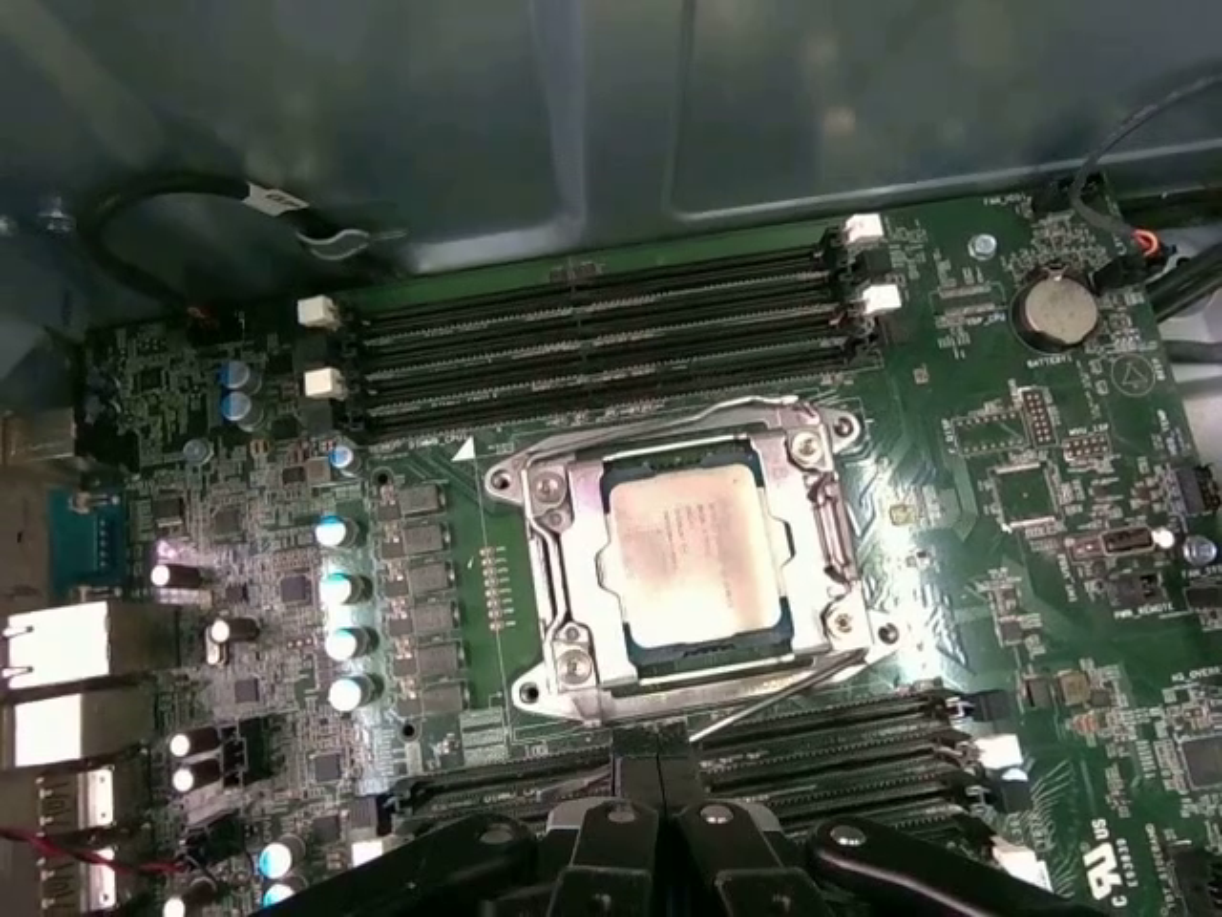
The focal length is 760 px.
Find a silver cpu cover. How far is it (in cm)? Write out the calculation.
Position in the image: (697, 583)
Endpoints: (536, 579), (850, 536)
Size in the image = sqrt((850 - 536)^2 + (579 - 536)^2) = 317 px
True size: about 8.2 cm
Depth = focal length * true size / size in the image = 760 * 8.2 / 317 = 19.7 cm
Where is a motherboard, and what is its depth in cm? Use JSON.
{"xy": [455, 526], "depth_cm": 20.3}
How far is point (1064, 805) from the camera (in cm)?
18.9
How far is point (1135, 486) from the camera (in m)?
0.20
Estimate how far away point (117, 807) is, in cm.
17.7
